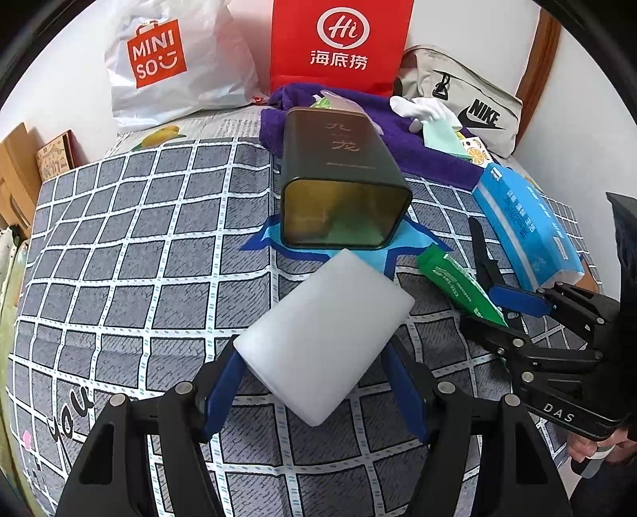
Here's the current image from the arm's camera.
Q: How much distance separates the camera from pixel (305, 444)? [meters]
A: Around 0.101 m.
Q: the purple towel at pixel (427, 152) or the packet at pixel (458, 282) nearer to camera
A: The packet is closest.
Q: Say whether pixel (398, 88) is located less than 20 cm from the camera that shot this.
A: No.
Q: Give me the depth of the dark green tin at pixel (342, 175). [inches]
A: It's 5.1 in away.
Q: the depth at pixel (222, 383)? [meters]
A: Around 0.080 m.
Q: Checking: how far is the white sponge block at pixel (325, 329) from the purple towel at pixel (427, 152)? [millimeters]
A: Looks like 232 mm.
